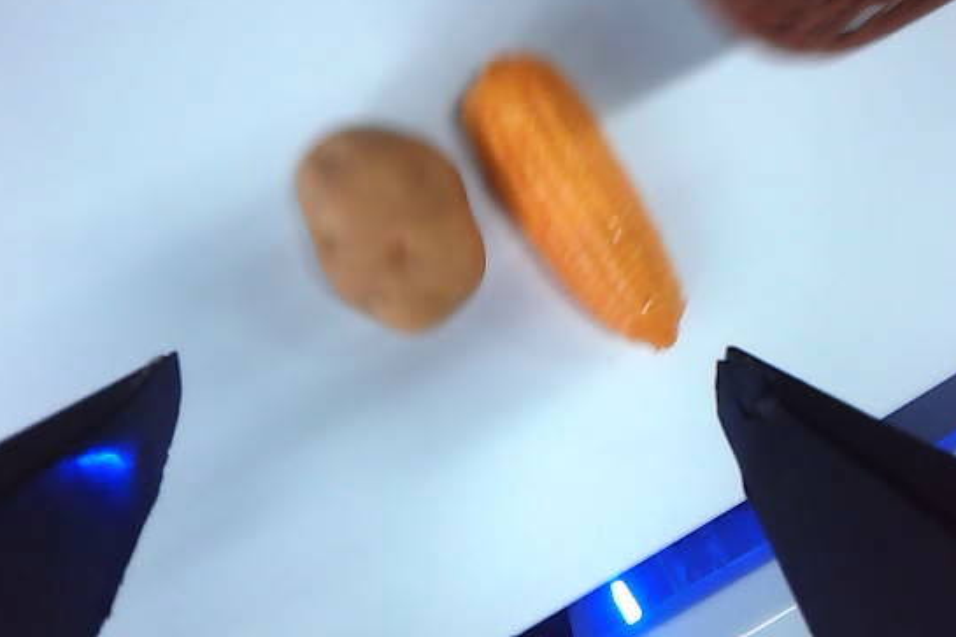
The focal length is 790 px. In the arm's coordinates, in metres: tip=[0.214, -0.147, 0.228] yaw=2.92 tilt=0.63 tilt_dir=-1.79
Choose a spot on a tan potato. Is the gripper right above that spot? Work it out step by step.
Tan potato: at (386, 206)
Going straight down, the gripper lands at: (456, 414)
Error right in the picture ≈ -0.023 m
Error up in the picture ≈ 0.072 m
Picture right, in the arm's axes = (cos(yaw), sin(yaw)) = (cos(2.92), sin(2.92)) = (-0.976, 0.220)
Picture up, in the arm's axes = (-sin(yaw), cos(yaw)) = (-0.220, -0.976)
Move = error right * picture right + error up * picture up = -0.023 * (-0.976, 0.220) + 0.072 * (-0.220, -0.976) = (0.007, -0.075) m
New position = tip + move = (0.214, -0.147) + (0.007, -0.075) = (0.221, -0.222) m
Distance to move = sqrt(0.007^2 + (-0.075)^2) = 0.075 m
Lined up (within 0.02 m)? 0.075 >= 0.02, so no
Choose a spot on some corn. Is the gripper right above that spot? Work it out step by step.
Corn: at (553, 171)
Going straight down, the gripper lands at: (456, 414)
Error right in the picture ≈ 0.039 m
Error up in the picture ≈ 0.088 m
Picture right, in the arm's axes = (cos(yaw), sin(yaw)) = (cos(2.92), sin(2.92)) = (-0.976, 0.220)
Picture up, in the arm's axes = (-sin(yaw), cos(yaw)) = (-0.220, -0.976)
Move = error right * picture right + error up * picture up = 0.039 * (-0.976, 0.220) + 0.088 * (-0.220, -0.976) = (-0.057, -0.077) m
New position = tip + move = (0.214, -0.147) + (-0.057, -0.077) = (0.157, -0.224) m
Distance to move = sqrt((-0.057)^2 + (-0.077)^2) = 0.096 m
Lined up (within 0.02 m)? 0.096 >= 0.02, so no
